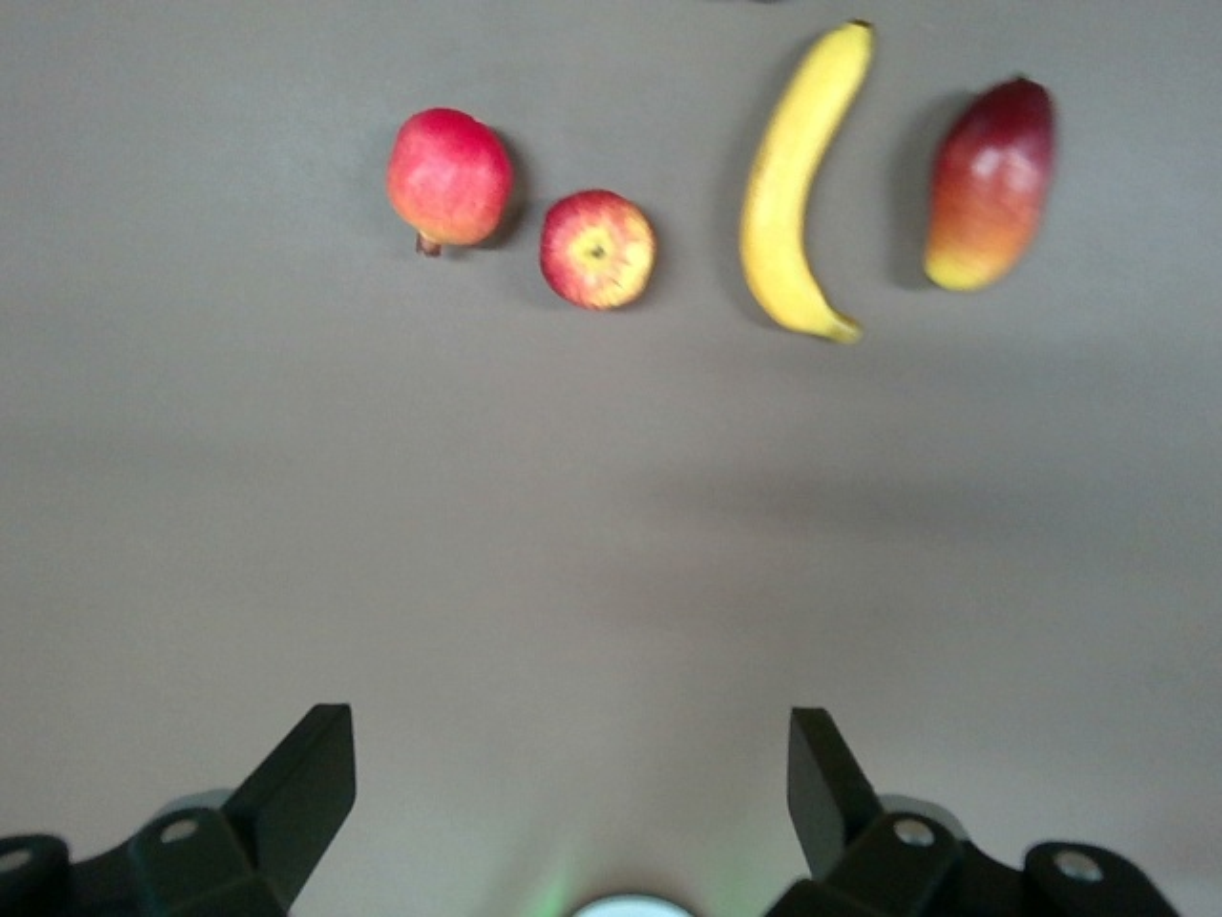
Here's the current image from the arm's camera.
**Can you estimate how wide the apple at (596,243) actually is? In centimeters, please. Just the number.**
7.0

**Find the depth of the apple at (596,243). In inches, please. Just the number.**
17.5

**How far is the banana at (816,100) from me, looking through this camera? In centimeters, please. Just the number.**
43.8

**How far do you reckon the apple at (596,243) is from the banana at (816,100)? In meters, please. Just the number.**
0.156

